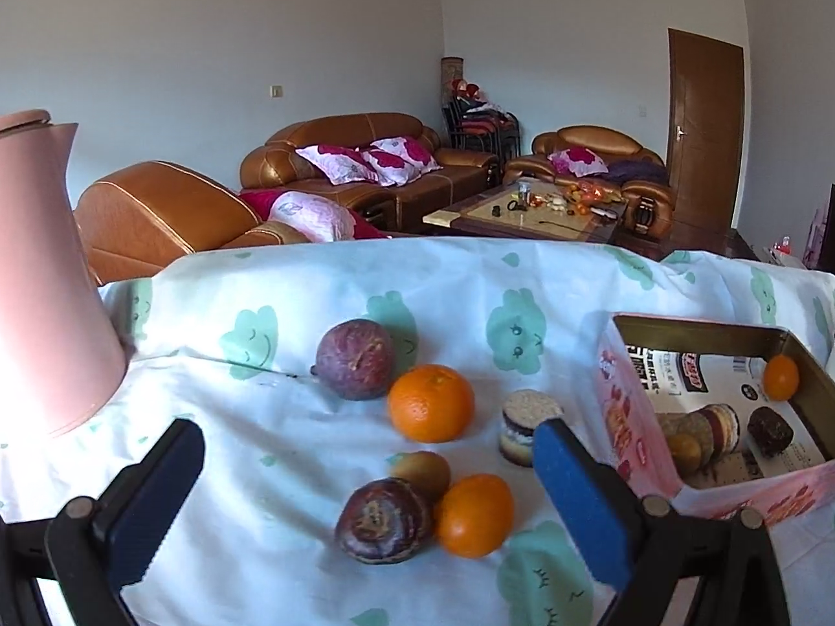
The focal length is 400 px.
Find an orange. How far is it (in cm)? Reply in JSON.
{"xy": [430, 399], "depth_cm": 20.0}
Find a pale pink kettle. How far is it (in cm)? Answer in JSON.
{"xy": [34, 341], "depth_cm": 19.3}
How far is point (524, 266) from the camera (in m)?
0.276
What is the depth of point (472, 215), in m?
1.693
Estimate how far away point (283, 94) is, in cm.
253.4
